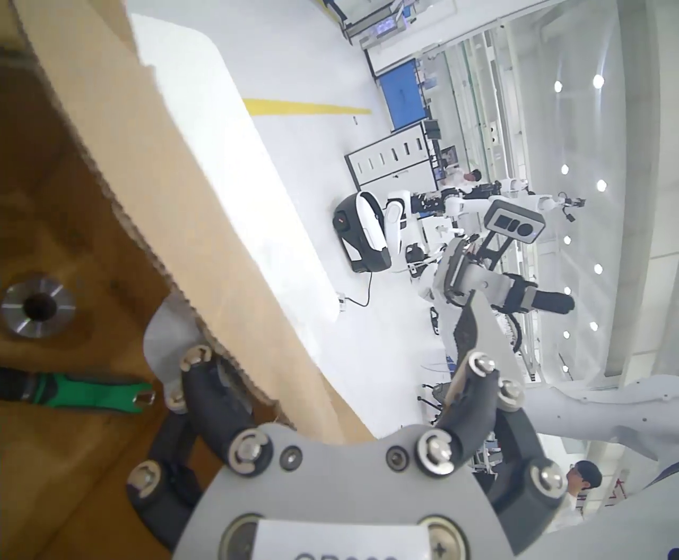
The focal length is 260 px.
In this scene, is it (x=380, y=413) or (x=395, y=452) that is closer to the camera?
(x=395, y=452)

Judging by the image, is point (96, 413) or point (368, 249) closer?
point (96, 413)

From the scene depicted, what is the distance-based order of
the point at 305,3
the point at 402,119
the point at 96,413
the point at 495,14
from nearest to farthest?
the point at 96,413
the point at 305,3
the point at 495,14
the point at 402,119

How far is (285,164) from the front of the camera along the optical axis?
6.038 feet

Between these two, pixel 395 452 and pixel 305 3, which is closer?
pixel 395 452

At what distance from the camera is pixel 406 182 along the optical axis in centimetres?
280.3

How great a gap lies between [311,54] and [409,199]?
6.994 ft

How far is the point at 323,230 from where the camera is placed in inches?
83.76

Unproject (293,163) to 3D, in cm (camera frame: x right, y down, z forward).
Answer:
(-41.1, -90.4, 193.7)

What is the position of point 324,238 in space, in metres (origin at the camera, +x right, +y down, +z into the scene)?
(-0.177, -0.350, 2.127)

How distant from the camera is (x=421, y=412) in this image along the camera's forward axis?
3480 millimetres

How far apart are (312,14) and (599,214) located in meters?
7.29

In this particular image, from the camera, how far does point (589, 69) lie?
15.167 ft

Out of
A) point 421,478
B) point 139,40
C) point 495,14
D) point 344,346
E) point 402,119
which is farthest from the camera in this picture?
point 402,119

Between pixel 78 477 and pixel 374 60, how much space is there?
299.24 inches

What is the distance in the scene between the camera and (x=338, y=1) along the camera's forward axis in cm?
353.0

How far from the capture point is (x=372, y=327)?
103.64 inches

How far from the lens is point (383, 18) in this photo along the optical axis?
429.1 centimetres

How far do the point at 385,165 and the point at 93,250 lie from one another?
297.9 cm

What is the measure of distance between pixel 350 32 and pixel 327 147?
3660mm

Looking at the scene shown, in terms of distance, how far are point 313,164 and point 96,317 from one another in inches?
90.19

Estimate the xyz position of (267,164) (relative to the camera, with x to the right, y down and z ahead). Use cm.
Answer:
(-15.4, -22.5, 48.6)

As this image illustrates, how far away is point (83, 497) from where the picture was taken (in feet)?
0.55
